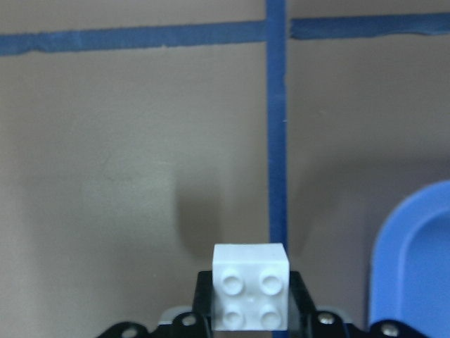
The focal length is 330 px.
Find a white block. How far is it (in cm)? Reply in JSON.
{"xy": [250, 272], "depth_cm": 13.4}
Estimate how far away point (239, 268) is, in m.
0.13
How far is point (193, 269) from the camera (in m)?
0.21
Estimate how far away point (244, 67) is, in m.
0.19
